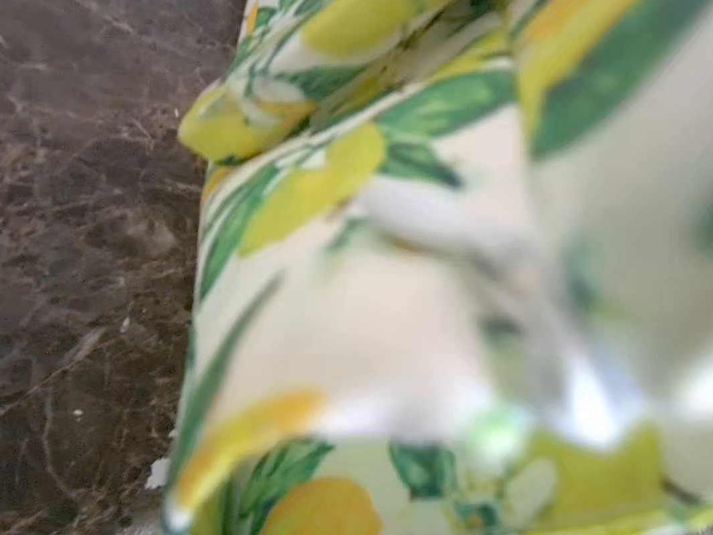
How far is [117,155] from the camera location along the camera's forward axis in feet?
0.480

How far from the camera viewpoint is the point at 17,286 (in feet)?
0.415

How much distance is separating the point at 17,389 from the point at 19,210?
0.153 ft

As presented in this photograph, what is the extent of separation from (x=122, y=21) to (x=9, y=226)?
0.241ft

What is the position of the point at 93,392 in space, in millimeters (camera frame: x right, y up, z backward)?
(-77, -34, -132)

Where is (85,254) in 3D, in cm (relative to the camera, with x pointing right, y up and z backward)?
(-8.1, 0.3, -13.7)

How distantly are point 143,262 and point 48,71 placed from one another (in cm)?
6.0

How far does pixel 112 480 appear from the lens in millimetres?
131

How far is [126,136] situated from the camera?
0.149m

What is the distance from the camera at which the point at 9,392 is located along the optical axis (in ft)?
0.399

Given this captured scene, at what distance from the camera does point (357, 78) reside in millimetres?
87

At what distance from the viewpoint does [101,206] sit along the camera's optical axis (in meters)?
0.141

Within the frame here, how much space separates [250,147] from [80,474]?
100 millimetres

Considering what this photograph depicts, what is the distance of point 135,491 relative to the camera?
133 mm

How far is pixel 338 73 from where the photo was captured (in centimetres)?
8.7

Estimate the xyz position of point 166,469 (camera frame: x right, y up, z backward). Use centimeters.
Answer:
(-5.9, -5.9, -13.9)
